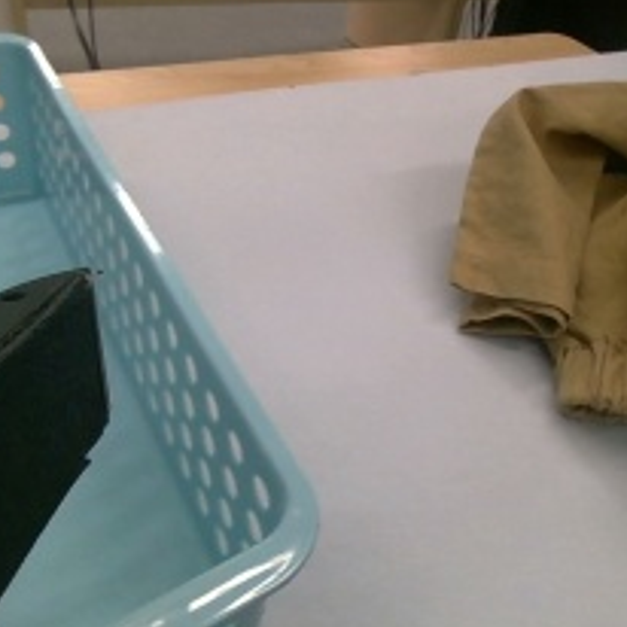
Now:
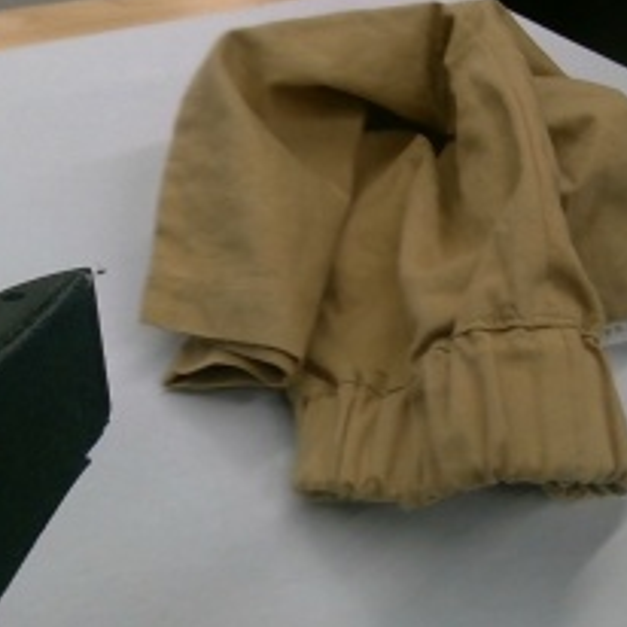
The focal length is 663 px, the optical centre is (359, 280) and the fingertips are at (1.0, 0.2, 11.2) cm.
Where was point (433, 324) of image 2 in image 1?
out of view
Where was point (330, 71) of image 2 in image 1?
[591, 124]
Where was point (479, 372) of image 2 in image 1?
out of view
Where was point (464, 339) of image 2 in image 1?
out of view
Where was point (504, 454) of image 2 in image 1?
out of view
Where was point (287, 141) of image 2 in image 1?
[555, 171]
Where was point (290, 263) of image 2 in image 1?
[564, 253]
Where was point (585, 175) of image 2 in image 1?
out of view
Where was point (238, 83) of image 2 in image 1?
[528, 126]
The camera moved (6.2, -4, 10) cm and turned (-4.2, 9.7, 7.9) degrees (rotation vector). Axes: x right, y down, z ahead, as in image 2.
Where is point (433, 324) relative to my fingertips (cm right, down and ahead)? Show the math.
Match in image 1: out of view, so can't triangulate
Depth ≈ 18.6 cm
Right of the camera = (x − centre x) × depth ÷ focal length = (433 − 359) × 18.6 ÷ 663 = 2.1 cm
Down from the camera = (y − centre y) × depth ÷ focal length = (324 − 280) × 18.6 ÷ 663 = 1.2 cm
Offset = (right, down, depth) − fingertips = (2.1, 1.2, 18.6) − (1.0, 0.2, 11.2) = (1.1, 1.0, 7.4) cm
Between the fingers? no
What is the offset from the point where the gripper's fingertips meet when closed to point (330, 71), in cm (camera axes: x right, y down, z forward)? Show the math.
Match in image 1: (591, 124)
Lens distortion: small
Without the rotation = (591, 124) rotated by (4.2, -9.7, -7.9) degrees = (449, 57)
Shift in x = 449 − 330 = 119 px
Pixels from centre = 449 − 359 = 90 px
Depth = (focal length × move right − pixels from centre × move ahead) ÷ shift = (663 × 6.2 − 90 × 10) ÷ 119 = (4110.6 − 900) ÷ 119 = 3210.6 ÷ 119 = 27.0 cm
Right of the camera = (x − centre x) × depth ÷ focal length = (330 − 359) × 27.0 ÷ 663 = -1.2 cm
Down from the camera = (y − centre y) × depth ÷ focal length = (71 − 280) × 27.0 ÷ 663 = -8.5 cm
Offset = (right, down, depth) − fingertips = (-1.2, -8.5, 27.0) − (1.0, 0.2, 11.2) = (-2.2, -8.7, 15.8) cm
Between the fingers? no
